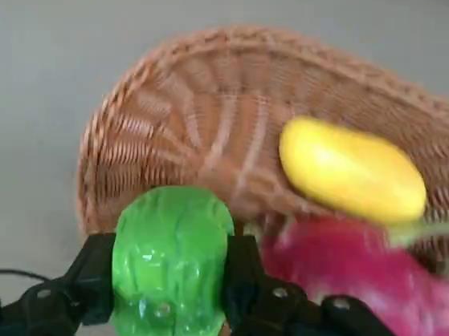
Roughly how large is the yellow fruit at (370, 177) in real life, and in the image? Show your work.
Actual size ≈ 11.3 cm
Opposite edges: (280, 148), (426, 195)
Apparent size = sqrt((426 - 280)^2 + (195 - 148)^2) = 153 px
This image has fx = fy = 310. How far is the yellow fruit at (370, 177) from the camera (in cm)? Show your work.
Depth = focal length * actual size / apparent size = 310 * 11.3 / 153 = 22.9 cm
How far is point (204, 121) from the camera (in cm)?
28.5
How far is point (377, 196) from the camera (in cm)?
22.5
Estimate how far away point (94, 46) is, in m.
0.298
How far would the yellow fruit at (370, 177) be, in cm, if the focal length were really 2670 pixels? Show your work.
Depth = focal length * actual size / apparent size = 2670 * 11.3 / 153 = 197.2 cm
